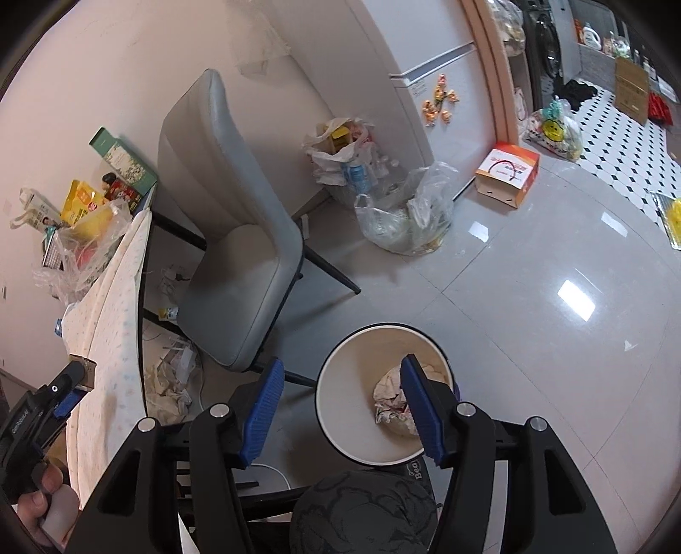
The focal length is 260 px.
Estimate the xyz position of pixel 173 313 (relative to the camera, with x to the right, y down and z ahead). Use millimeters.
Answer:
(-797, 102, 1067)

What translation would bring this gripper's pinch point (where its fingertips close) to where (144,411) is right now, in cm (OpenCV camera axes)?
(-21.9, 9.5, 7.8)

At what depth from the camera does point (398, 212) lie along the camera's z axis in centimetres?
85.1

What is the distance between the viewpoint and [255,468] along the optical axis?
85.8 cm

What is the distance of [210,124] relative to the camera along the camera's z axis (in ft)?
1.244

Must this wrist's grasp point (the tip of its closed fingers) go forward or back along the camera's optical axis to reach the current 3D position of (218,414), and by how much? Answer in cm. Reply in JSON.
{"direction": "back", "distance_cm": 5.9}

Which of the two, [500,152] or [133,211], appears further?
[500,152]

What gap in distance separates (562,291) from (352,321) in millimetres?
764

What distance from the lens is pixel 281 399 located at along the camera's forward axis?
0.936 meters

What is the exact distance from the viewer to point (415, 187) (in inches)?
32.24

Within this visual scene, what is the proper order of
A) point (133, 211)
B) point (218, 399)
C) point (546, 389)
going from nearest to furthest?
1. point (546, 389)
2. point (133, 211)
3. point (218, 399)

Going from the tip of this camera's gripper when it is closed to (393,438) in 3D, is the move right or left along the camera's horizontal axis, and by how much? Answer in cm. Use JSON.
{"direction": "right", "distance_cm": 11.9}

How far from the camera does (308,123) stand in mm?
986

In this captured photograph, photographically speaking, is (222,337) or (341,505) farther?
(222,337)

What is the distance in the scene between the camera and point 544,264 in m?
0.694

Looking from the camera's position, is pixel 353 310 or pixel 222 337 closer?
pixel 222 337

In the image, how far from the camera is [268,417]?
8.8cm

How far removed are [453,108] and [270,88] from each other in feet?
2.336

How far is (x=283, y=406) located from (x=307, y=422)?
125mm

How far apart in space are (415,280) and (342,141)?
24.56 inches

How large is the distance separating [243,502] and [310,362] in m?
0.651

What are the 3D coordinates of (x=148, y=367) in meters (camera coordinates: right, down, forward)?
(-1.111, 0.434, 1.167)

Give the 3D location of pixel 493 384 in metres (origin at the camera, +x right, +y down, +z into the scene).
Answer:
(0.449, 0.270, 0.641)

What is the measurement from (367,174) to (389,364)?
63.6cm

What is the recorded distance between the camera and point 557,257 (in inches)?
26.61

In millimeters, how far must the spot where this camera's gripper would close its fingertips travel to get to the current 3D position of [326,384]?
361

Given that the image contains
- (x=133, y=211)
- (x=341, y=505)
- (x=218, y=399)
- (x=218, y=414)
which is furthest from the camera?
(x=218, y=399)
